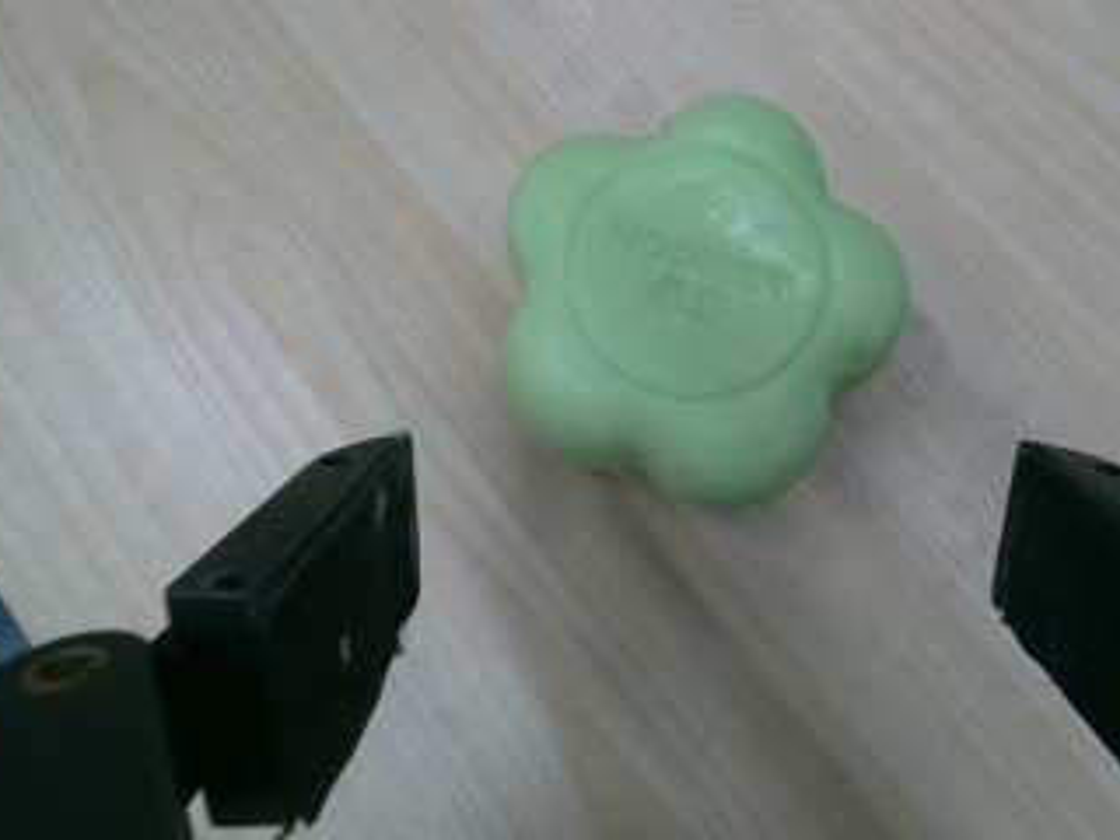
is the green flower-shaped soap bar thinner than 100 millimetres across Yes
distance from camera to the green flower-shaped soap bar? About 111 millimetres
